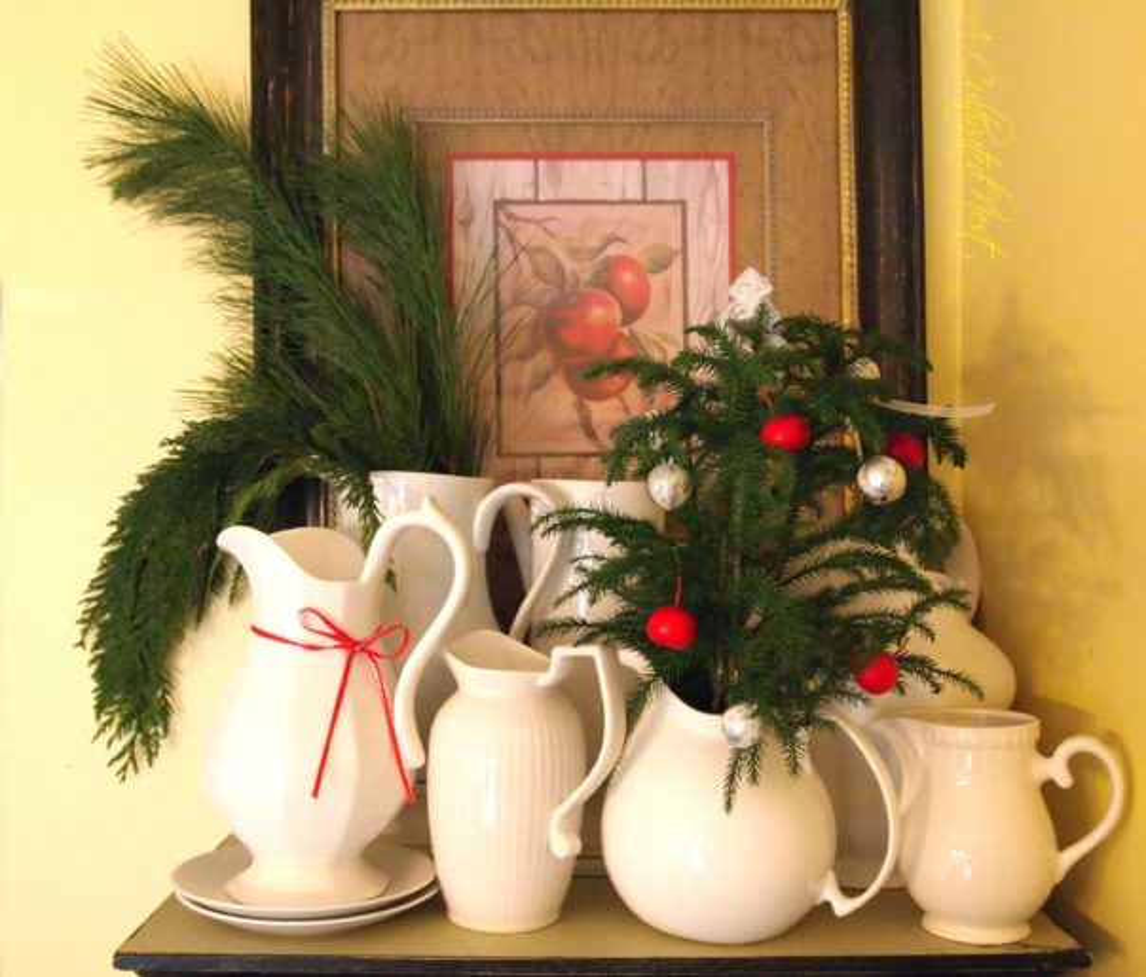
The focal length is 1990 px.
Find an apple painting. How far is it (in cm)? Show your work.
Location: (585, 283)
Edge pixels: (501, 469), (638, 158)
Size in the image = sqrt((638 - 501)^2 + (469 - 158)^2) = 340 px
True size ≈ 27.8 cm
Depth = focal length * true size / size in the image = 1990 * 27.8 / 340 = 162.7 cm
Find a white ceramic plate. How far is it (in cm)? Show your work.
Location: (236, 860)
Edge pixels: (171, 886), (433, 877)
Size in the image = sqrt((433 - 171)^2 + (886 - 877)^2) = 262 px
True size ≈ 19.0 cm
Depth = focal length * true size / size in the image = 1990 * 19.0 / 262 = 144.3 cm
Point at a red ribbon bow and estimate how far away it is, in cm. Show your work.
Location: (346, 676)
Edge pixels: (314, 608), (408, 803)
Size in the image = sqrt((408 - 314)^2 + (803 - 608)^2) = 216 px
True size ≈ 15.3 cm
Depth = focal length * true size / size in the image = 1990 * 15.3 / 216 = 141.0 cm
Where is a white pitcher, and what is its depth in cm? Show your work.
Location: (317, 710)
Edge pixels: (287, 903), (348, 539)
Size in the image = sqrt((348 - 287)^2 + (903 - 539)^2) = 369 px
True size ≈ 25.8 cm
Depth = focal length * true size / size in the image = 1990 * 25.8 / 369 = 139.1 cm
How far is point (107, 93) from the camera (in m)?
1.638
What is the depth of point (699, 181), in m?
1.631
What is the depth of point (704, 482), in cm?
139.8
